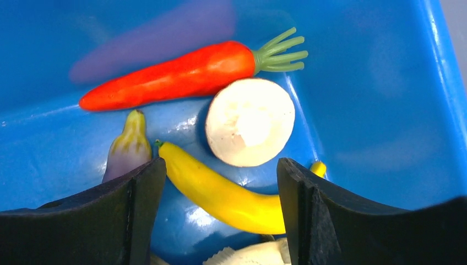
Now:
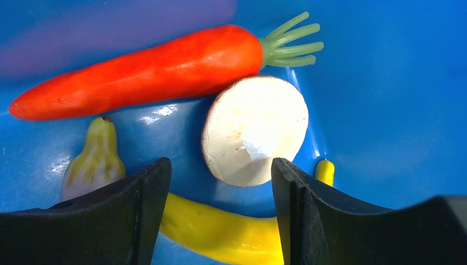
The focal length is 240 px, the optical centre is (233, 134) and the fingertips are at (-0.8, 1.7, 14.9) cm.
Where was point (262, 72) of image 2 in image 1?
[257, 75]
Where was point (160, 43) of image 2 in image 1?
[178, 56]
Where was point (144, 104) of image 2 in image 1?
[165, 100]
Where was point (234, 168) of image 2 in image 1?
[231, 149]
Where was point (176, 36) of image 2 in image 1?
[189, 51]
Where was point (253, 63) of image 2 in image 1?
[246, 68]
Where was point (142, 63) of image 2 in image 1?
[164, 71]
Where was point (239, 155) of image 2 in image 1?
[235, 139]
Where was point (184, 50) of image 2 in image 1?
[193, 60]
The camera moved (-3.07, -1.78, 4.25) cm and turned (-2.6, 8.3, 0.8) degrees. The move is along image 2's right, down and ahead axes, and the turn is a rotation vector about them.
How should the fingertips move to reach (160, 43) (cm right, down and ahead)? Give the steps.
In image 1: (178, 56)
Lens distortion: small
Corrected for the turn = (178, 56) rotated by (2.6, -8.3, -0.8) degrees = (137, 41)
Parallax in x = 137 − 160 = -23 px
Pixels from centre = 137 − 233 = -96 px
Depth = (focal length × move right − pixels from centre × move ahead) ÷ parallax = (240 × (-3.07) − (-96) × 4.25) ÷ (-23) = (-736.8 − (-408)) ÷ (-23) = -328.8 ÷ (-23) = 14.3 cm
Right of the camera = (x − centre x) × depth ÷ focal length = (160 − 233) × 14.3 ÷ 240 = -4.3 cm
Down from the camera = (y − centre y) × depth ÷ focal length = (43 − 134) × 14.3 ÷ 240 = -5.4 cm
From the fingertips = (right, down, depth) − fingertips = (-4.3, -5.4, 14.3) − (-0.8, 1.7, 14.9) = (-3.5, -7.1, -0.6) cm
Between the fingers? no
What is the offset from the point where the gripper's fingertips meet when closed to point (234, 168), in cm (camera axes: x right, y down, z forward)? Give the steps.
In image 1: (231, 149)
Lens distortion: small
Corrected for the turn = (231, 149) rotated by (2.6, -8.3, -0.8) degrees = (196, 138)
Parallax in x = 196 − 234 = -38 px
Pixels from centre = 196 − 233 = -37 px
Depth = (focal length × move right − pixels from centre × move ahead) ÷ parallax = (240 × (-3.07) − (-37) × 4.25) ÷ (-38) = (-736.8 − (-157.25)) ÷ (-38) = -579.55 ÷ (-38) = 15.3 cm
Right of the camera = (x − centre x) × depth ÷ focal length = (234 − 233) × 15.3 ÷ 240 = 0.1 cm
Down from the camera = (y − centre y) × depth ÷ focal length = (168 − 134) × 15.3 ÷ 240 = 2.2 cm
From the fingertips = (right, down, depth) − fingertips = (0.1, 2.2, 15.3) − (-0.8, 1.7, 14.9) = (0.9, 0.5, 0.4) cm
Between the fingers? yes
